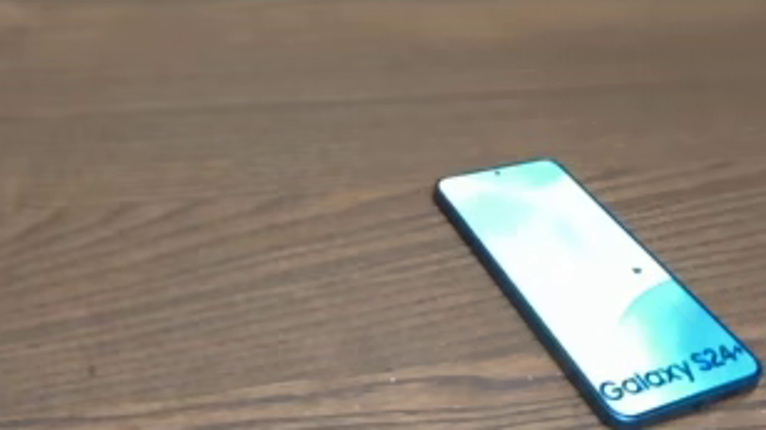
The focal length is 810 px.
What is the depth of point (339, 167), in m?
0.435
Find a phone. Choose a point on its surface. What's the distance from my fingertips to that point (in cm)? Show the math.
Where the fingertips would meet: at (352, 384), depth ~ 9.5 cm
Phone: at (652, 359), depth ~ 32.1 cm
Ahead = object depth - fingertip depth = 32.1 - 9.5 = 22.6 cm
Right of the fingertips ~ 11.8 cm
Down from the fingertips ~ 7.0 cm
Distance = sqrt(ahead**2 + right**2 + down**2) = sqrt(22.6**2 + 11.8**2 + 7.0**2) = 26.4 cm
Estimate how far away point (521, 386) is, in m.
0.314
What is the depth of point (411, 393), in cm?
30.7
